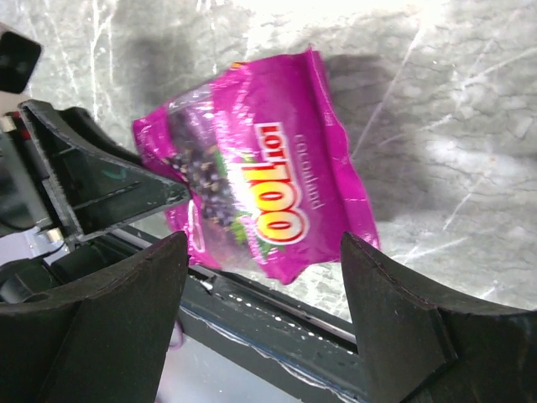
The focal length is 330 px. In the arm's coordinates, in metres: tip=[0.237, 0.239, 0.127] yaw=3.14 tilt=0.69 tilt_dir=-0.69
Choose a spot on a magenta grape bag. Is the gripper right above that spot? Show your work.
Magenta grape bag: at (254, 140)
Going straight down, the gripper lands at: (305, 206)
Error right in the picture ≈ -0.029 m
Error up in the picture ≈ 0.033 m
Picture right, in the arm's axes = (cos(yaw), sin(yaw)) = (cos(3.14), sin(3.14)) = (-1.000, 0.002)
Picture up, in the arm's axes = (-sin(yaw), cos(yaw)) = (-0.002, -1.000)
Move = error right * picture right + error up * picture up = -0.029 * (-1.000, 0.002) + 0.033 * (-0.002, -1.000) = (0.029, -0.033) m
Goal = tip + move = (0.237, 0.239) + (0.029, -0.033) = (0.266, 0.206) m
Length of the move = sqrt(0.029^2 + (-0.033)^2) = 0.044 m
Lined up (within 0.02 m)? 0.044 >= 0.02, so no
